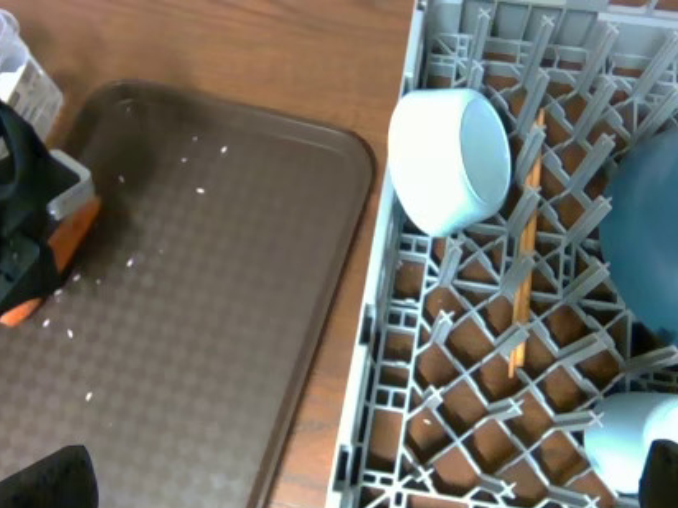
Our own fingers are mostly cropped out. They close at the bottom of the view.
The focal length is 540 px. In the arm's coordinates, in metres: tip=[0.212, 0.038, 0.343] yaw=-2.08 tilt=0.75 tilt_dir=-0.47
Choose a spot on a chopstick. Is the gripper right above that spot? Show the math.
Chopstick: at (527, 244)
Spot straight below the gripper: (387, 473)
Offset right in the image ≈ 0.119 m
Offset up in the image ≈ 0.185 m
Image right, in the arm's axes = (cos(yaw), sin(yaw)) = (cos(-2.08), sin(-2.08)) = (-0.487, -0.873)
Image up, in the arm's axes = (-sin(yaw), cos(yaw)) = (0.873, -0.487)
Move = offset right · image right + offset up · image up = 0.119 · (-0.487, -0.873) + 0.185 · (0.873, -0.487) = (0.104, -0.194) m
Goal = tip + move = (0.212, 0.038) + (0.104, -0.194) = (0.316, -0.156) m
Distance to move = √(0.104² + (-0.194)²) = 0.220 m
Lined up (within 0.02 m)? 0.220 ≥ 0.02, so no
